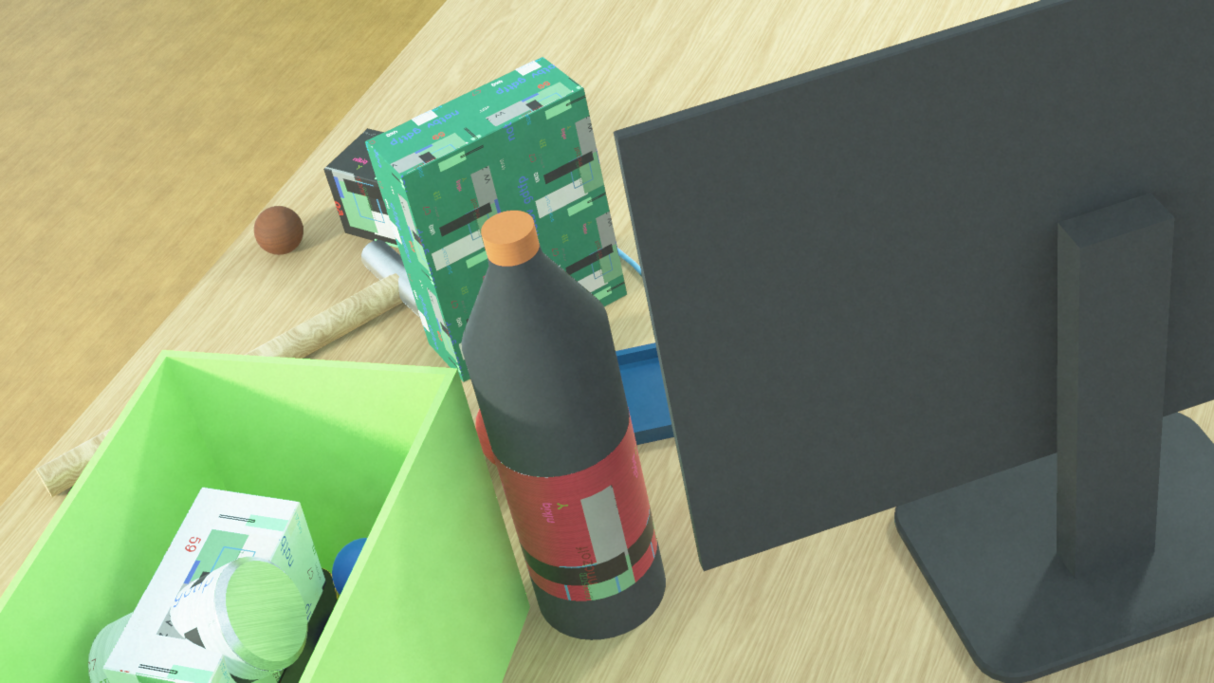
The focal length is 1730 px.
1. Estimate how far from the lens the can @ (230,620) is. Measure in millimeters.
933
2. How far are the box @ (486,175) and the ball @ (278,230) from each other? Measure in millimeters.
302
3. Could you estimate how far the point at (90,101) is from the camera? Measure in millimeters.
3440
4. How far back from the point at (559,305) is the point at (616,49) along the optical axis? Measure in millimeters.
695
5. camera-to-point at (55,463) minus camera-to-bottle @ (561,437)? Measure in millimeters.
306
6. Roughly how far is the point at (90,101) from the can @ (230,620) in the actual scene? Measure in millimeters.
2713
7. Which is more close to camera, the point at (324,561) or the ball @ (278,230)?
point at (324,561)
